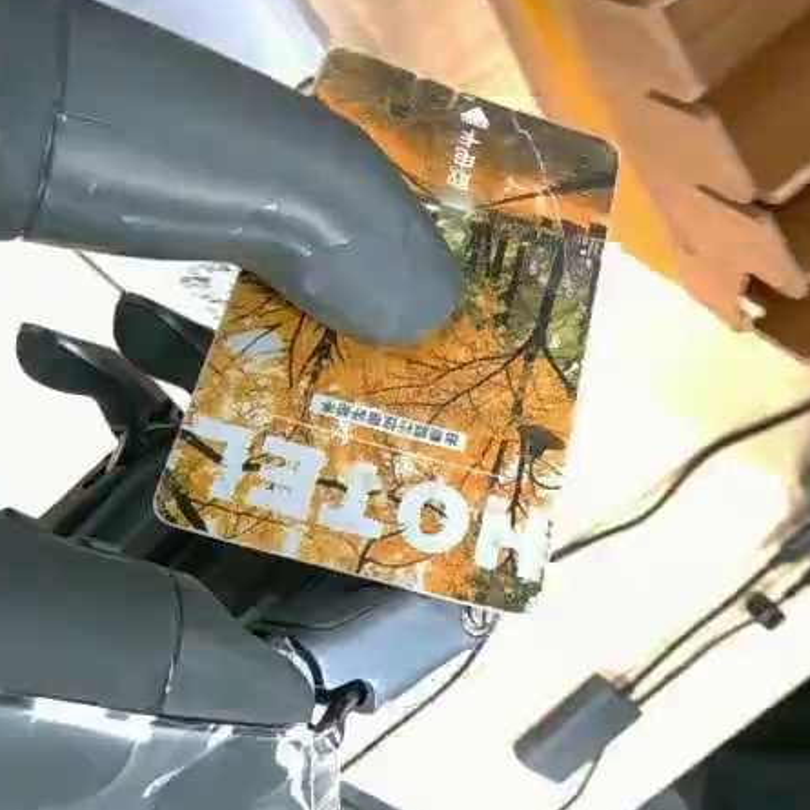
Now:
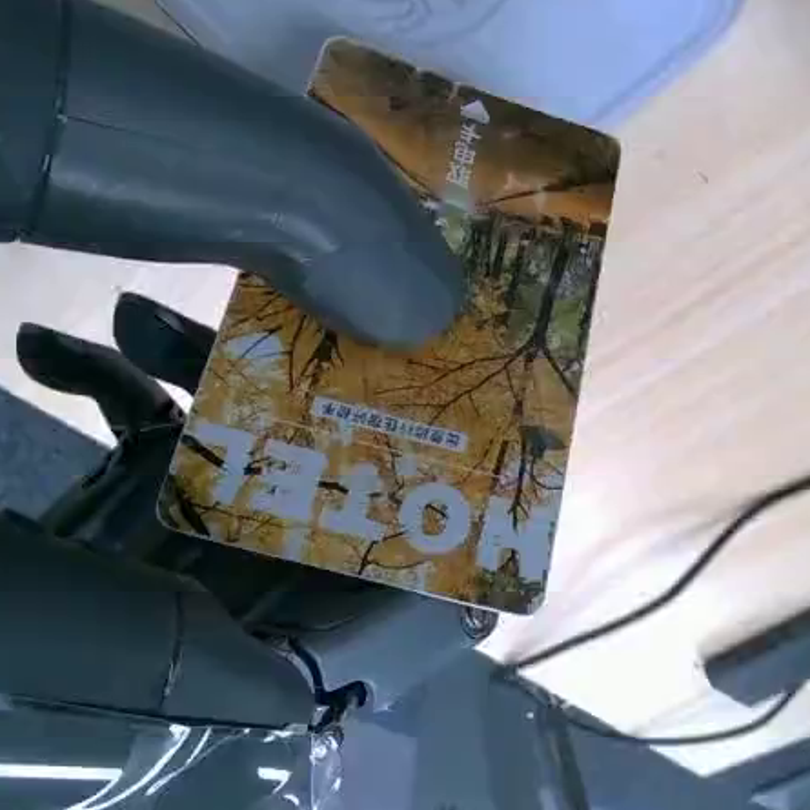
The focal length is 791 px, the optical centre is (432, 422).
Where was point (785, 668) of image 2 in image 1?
[583, 736]
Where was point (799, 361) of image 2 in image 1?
hidden
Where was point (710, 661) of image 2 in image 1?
[518, 742]
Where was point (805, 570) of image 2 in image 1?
[578, 638]
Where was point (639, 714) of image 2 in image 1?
out of view
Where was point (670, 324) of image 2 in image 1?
hidden
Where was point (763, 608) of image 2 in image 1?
[552, 681]
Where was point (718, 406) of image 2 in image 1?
hidden
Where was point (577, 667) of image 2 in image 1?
[401, 766]
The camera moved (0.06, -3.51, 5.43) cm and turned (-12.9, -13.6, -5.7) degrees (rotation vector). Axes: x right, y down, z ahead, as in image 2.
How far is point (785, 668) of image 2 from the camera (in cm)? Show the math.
In image 1: (583, 736)
Lens distortion: small
Corrected for the turn = (583, 736) rotated by (12.9, 13.6, 5.7) degrees = (750, 580)
Disparity in y = 580 − 668 = -88 px
Pixels from centre = 580 − 422 = 158 px
Depth = (focal length × move down − pixels from centre × move ahead) ÷ disparity = (791 × (-3.51) − 158 × 5.43) ÷ (-88) = (-2776.41 − 857.94) ÷ (-88) = -3634.35 ÷ (-88) = 41.3 cm
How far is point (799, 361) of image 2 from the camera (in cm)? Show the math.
In image 1: hidden, so can't triangulate
Depth ≈ 26.7 cm
